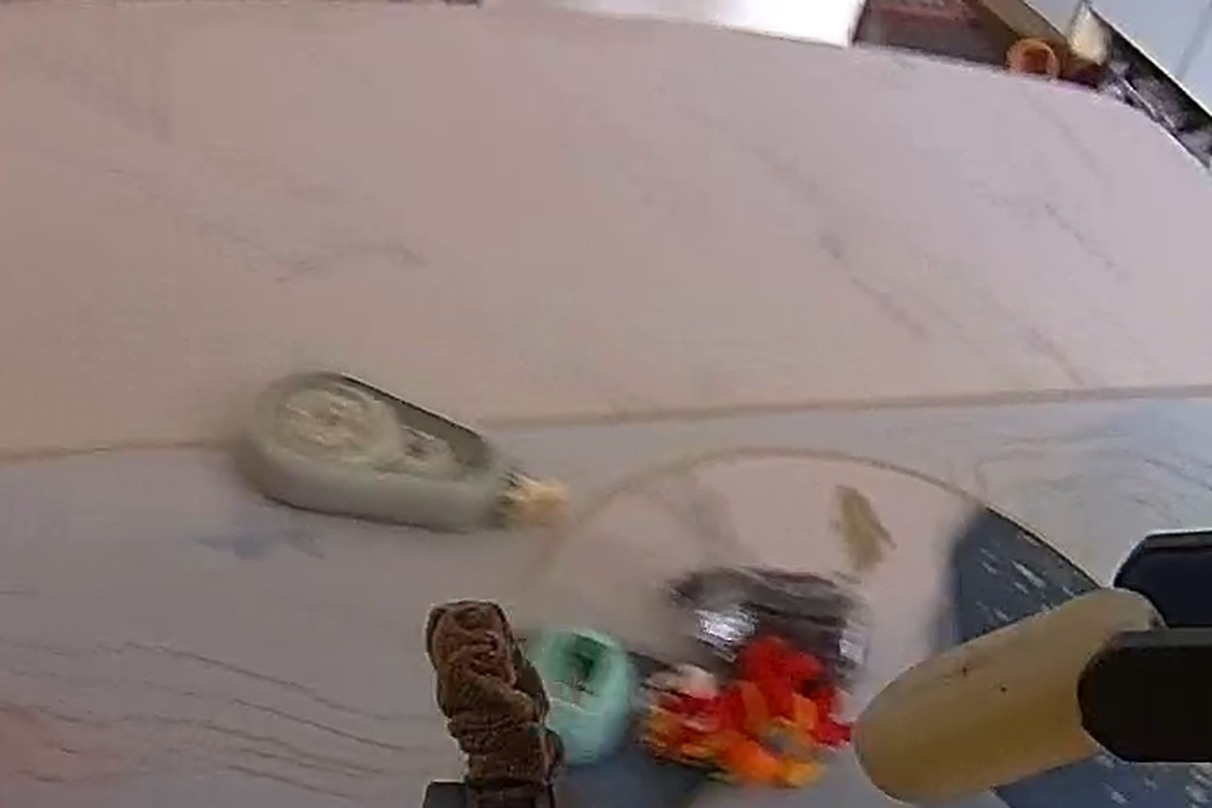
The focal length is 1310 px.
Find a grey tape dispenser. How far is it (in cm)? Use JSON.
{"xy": [368, 476], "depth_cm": 37.5}
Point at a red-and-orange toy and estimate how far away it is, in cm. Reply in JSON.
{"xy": [752, 721], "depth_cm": 33.2}
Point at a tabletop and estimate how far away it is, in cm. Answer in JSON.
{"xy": [341, 179], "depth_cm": 49.9}
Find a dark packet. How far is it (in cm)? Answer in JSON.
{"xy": [770, 607], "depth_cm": 34.9}
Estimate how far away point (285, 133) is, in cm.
51.4
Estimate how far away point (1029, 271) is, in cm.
55.7
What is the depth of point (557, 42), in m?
0.614
